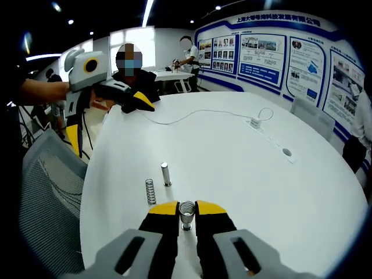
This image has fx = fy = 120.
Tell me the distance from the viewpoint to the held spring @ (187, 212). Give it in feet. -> Roughly 0.3 feet from the viewpoint.
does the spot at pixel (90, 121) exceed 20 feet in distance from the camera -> No.
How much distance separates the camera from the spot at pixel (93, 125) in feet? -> That's 6.9 feet.
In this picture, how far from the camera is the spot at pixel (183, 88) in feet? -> 6.8 feet or so.
